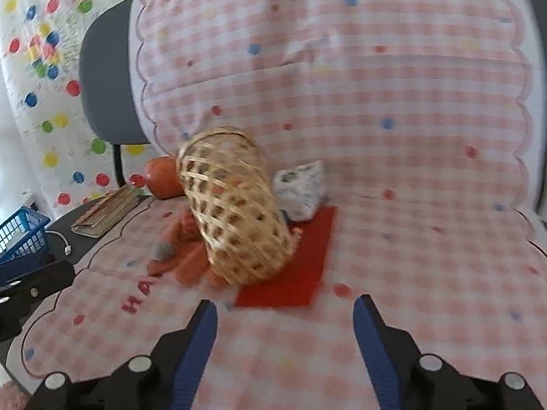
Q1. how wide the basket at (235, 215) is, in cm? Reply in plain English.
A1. For the basket at (235, 215), the width is 6.8 cm.

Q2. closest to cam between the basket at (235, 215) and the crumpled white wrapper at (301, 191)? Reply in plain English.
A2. Looking at the basket at (235, 215) and the crumpled white wrapper at (301, 191), the camera sits closer to the basket.

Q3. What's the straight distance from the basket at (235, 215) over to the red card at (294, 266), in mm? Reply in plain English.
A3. The segment joining the basket at (235, 215) and the red card at (294, 266) has a length of 79 mm.

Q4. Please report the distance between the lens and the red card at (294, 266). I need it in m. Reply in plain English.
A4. The distance between the lens and the red card at (294, 266) is 0.268 m.

